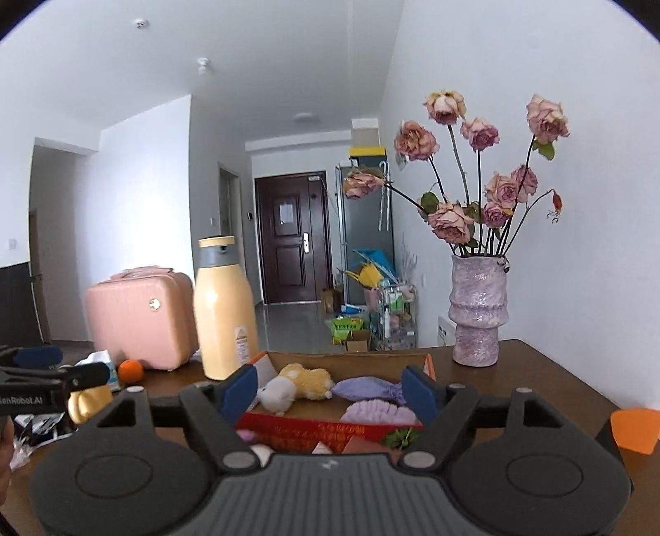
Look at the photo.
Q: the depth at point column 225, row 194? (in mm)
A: 3719
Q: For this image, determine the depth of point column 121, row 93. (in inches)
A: 75.8
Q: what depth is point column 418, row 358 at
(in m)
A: 0.532
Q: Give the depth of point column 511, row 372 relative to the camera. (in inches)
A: 21.7
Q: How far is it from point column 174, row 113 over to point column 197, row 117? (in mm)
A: 267
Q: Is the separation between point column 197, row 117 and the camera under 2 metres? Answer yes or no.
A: No
